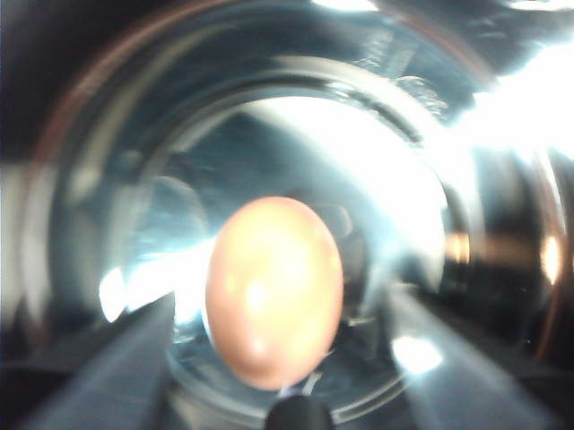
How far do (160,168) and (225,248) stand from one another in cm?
6.2

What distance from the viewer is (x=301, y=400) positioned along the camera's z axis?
10.9 cm

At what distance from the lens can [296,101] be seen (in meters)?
0.167

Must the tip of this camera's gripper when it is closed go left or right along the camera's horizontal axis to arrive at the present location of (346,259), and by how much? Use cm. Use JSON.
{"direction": "right", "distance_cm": 2.2}

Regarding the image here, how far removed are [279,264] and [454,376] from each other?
0.178ft

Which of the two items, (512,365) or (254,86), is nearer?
(512,365)

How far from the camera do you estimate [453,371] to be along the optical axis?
91 millimetres

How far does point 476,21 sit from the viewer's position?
11.0 cm

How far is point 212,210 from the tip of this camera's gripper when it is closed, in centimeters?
5.7

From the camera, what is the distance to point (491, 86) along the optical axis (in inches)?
4.85

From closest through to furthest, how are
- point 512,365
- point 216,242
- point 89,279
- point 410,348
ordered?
point 512,365
point 410,348
point 216,242
point 89,279

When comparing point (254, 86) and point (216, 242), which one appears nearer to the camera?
point (216, 242)

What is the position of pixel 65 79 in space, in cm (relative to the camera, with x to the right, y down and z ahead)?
(-7.3, -4.3, 13.0)

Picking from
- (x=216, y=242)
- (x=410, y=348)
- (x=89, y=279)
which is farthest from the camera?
(x=89, y=279)

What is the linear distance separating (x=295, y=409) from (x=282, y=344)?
1.9 cm

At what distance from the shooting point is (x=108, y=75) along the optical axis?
0.140 metres

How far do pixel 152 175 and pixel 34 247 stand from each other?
50mm

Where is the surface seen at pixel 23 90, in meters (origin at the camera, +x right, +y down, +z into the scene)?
(-0.082, -0.038, 0.123)

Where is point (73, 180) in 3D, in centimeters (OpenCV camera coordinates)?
(-8.2, -1.2, 15.1)

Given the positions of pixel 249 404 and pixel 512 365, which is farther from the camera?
pixel 249 404

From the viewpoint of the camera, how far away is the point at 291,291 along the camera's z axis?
0.390ft

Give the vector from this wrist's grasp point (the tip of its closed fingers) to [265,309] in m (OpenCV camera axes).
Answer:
(-0.008, 0.002, -0.017)

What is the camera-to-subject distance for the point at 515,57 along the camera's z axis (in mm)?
110

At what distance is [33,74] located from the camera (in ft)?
0.400

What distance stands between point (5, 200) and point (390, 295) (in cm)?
12.8

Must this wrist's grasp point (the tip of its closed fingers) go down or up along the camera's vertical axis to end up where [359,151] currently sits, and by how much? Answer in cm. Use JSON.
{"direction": "up", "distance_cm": 5.2}

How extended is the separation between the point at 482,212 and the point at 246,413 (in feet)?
0.402
